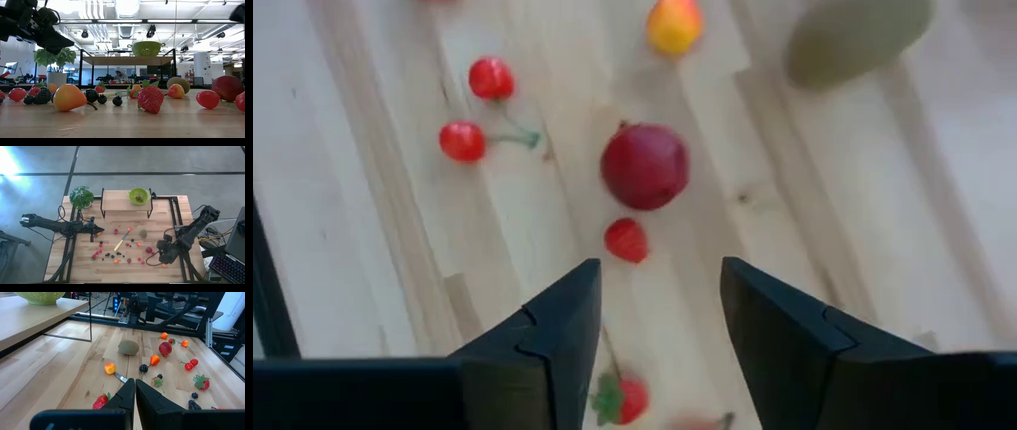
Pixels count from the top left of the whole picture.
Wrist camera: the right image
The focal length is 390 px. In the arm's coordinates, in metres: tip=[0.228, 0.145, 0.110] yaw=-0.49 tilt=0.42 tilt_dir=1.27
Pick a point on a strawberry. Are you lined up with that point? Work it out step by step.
Strawberry: pixel (622, 401)
Spot straight below the gripper: (668, 256)
Error right in the image ≈ -0.025 m
Error up in the image ≈ -0.078 m
Image right, in the arm's axes = (cos(yaw), sin(yaw)) = (cos(-0.49), sin(-0.49)) = (0.882, -0.471)
Image up, in the arm's axes = (-sin(yaw), cos(yaw)) = (0.471, 0.882)
Move = error right × image right + error up × image up = -0.025 × (0.882, -0.471) + (-0.078) × (0.471, 0.882) = (-0.059, -0.057) m
Target = tip + move = (0.228, 0.145) + (-0.059, -0.057) = (0.169, 0.088) m
Distance to move = √((-0.059)² + (-0.057)²) = 0.082 m
Lined up (within 0.02 m)? 0.082 ≥ 0.02, so no
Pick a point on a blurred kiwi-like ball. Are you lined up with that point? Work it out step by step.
Blurred kiwi-like ball: pixel (856, 38)
Spot straight below the gripper: (668, 256)
Error right in the image ≈ 0.094 m
Error up in the image ≈ 0.110 m
Image right, in the arm's axes = (cos(yaw), sin(yaw)) = (cos(-0.49), sin(-0.49)) = (0.882, -0.471)
Image up, in the arm's axes = (-sin(yaw), cos(yaw)) = (0.471, 0.882)
Move = error right × image right + error up × image up = 0.094 × (0.882, -0.471) + 0.110 × (0.471, 0.882) = (0.135, 0.053) m
Target = tip + move = (0.228, 0.145) + (0.135, 0.053) = (0.363, 0.198) m
Distance to move = √(0.135² + 0.053²) = 0.145 m
Lined up (within 0.02 m)? 0.145 ≥ 0.02, so no
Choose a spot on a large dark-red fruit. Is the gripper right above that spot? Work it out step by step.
Large dark-red fruit: pixel (644, 166)
Spot straight below the gripper: (668, 256)
Error right in the image ≈ -0.011 m
Error up in the image ≈ 0.046 m
Image right, in the arm's axes = (cos(yaw), sin(yaw)) = (cos(-0.49), sin(-0.49)) = (0.882, -0.471)
Image up, in the arm's axes = (-sin(yaw), cos(yaw)) = (0.471, 0.882)
Move = error right × image right + error up × image up = -0.011 × (0.882, -0.471) + 0.046 × (0.471, 0.882) = (0.012, 0.046) m
Target = tip + move = (0.228, 0.145) + (0.012, 0.046) = (0.240, 0.191) m
Distance to move = √(0.012² + 0.046²) = 0.048 m
Lined up (within 0.02 m)? 0.048 ≥ 0.02, so no
